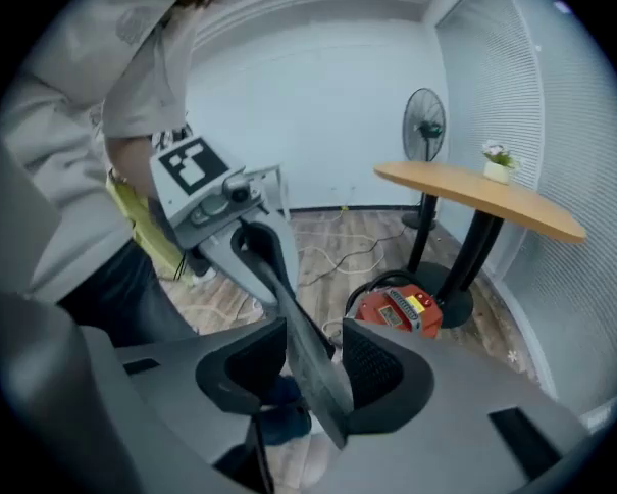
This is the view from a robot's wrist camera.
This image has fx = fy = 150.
depth order the fan seen at column 424, row 127 vs the vacuum cleaner seen at column 399, row 309 - farther = fan
far object the point at column 204, row 171 vs the point at column 222, row 215 = point at column 222, row 215
depth gap the point at column 380, row 214 vs the point at column 248, row 301 (inches) = 34.6
foreground pick, the point at column 419, row 186 vs the point at column 323, row 161 = point at column 419, row 186
lens-to-point at column 436, row 329 distance (inches) = 12.9
est. distance the vacuum cleaner seen at column 399, row 309 to the fan seen at column 424, row 127 (inches) = 66.5
range the point at column 380, row 214 to the point at column 222, row 215 (inches) = 80.2
